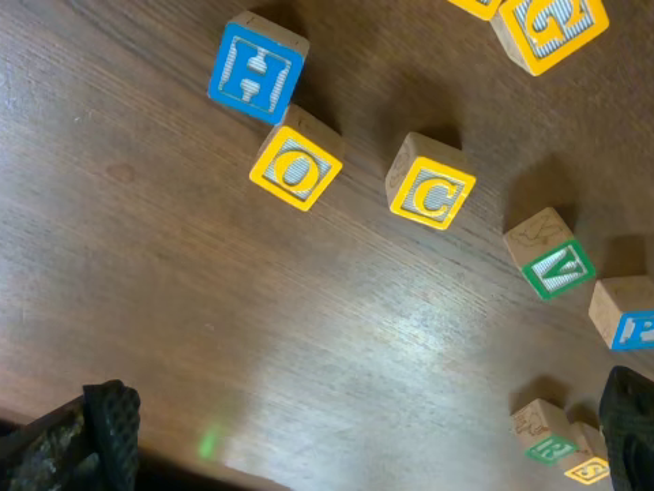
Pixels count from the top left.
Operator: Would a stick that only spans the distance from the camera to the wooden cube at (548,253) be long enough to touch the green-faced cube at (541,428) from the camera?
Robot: No.
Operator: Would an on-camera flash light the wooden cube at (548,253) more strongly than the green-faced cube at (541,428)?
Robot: Yes.
